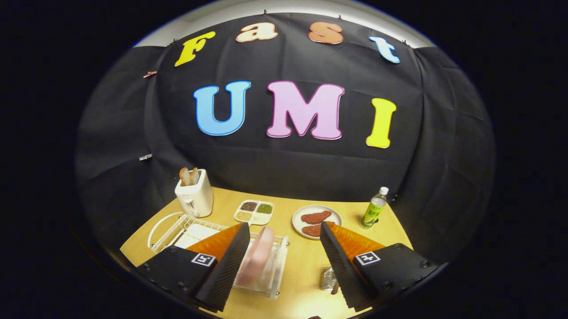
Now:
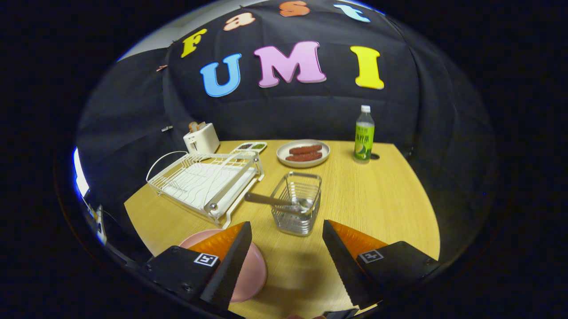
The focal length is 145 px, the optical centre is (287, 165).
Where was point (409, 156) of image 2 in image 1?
[392, 202]
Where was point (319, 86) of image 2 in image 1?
[330, 144]
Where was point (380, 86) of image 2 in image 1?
[386, 145]
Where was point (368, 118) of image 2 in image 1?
[384, 196]
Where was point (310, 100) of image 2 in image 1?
[319, 158]
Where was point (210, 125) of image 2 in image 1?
[203, 172]
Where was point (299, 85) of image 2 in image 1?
[311, 140]
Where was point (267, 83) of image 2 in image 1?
[277, 132]
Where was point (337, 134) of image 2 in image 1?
[338, 194]
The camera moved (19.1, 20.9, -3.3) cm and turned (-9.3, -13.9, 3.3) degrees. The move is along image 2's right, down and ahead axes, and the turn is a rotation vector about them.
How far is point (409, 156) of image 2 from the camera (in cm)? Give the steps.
Same point in image 1: (392, 202)
Lens distortion: too large to triangulate
Estimated depth ≈ 69.3 cm
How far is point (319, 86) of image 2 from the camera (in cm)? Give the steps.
Same point in image 1: (330, 144)
Lens distortion: too large to triangulate
Estimated depth ≈ 58.8 cm
